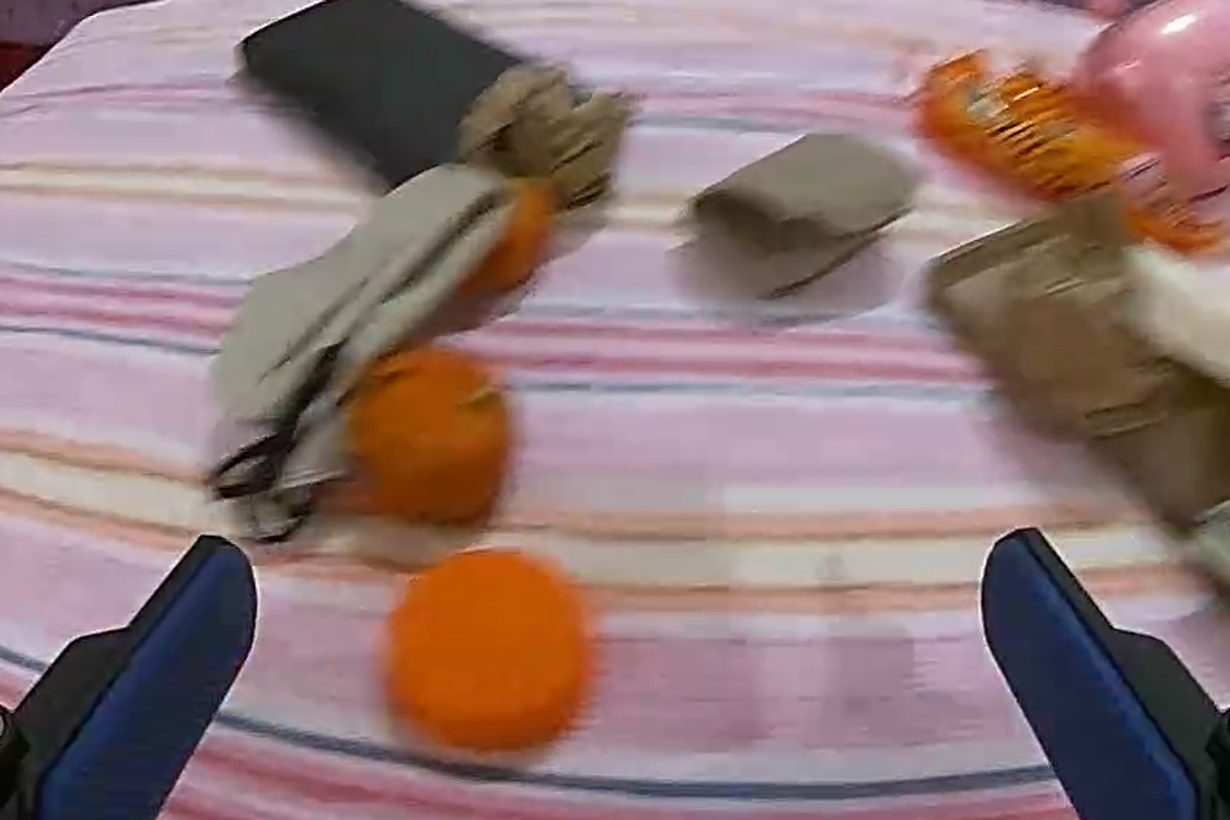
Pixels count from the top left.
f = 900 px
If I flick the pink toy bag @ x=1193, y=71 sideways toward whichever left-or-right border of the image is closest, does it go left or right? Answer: Right.
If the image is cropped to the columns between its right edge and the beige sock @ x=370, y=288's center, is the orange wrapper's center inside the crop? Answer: Yes.
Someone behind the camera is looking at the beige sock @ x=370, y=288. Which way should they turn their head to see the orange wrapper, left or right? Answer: Right.
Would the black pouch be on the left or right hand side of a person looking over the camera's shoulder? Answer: Left.
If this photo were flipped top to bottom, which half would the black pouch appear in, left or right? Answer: Left.
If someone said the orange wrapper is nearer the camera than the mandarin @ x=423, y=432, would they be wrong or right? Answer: Wrong.
